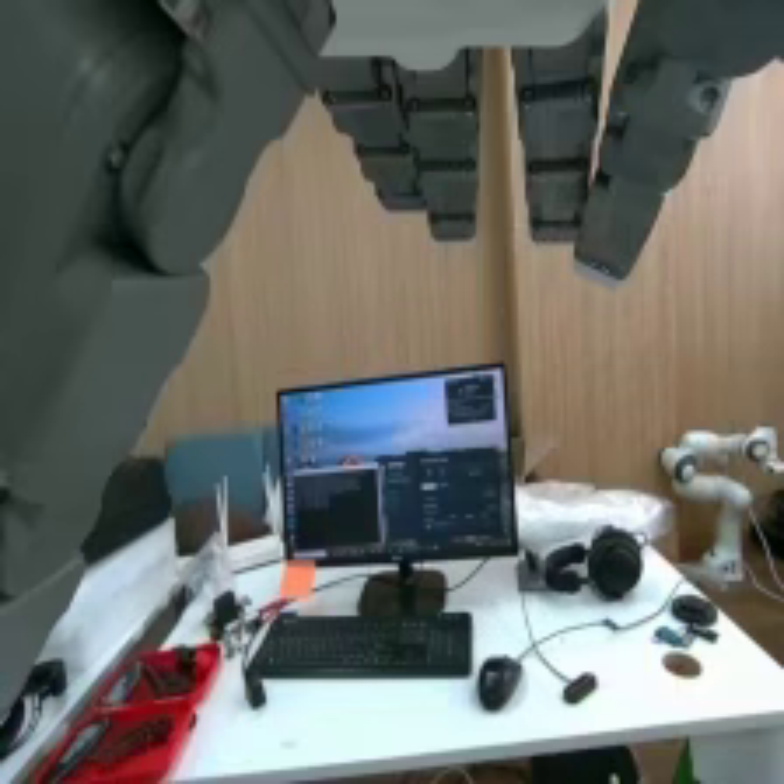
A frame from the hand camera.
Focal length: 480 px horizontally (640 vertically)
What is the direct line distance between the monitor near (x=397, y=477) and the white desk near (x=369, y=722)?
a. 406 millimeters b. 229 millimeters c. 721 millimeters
a.
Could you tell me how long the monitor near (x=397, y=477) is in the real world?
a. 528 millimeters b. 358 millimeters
a.
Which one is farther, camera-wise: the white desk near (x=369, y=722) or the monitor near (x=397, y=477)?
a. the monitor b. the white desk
a.
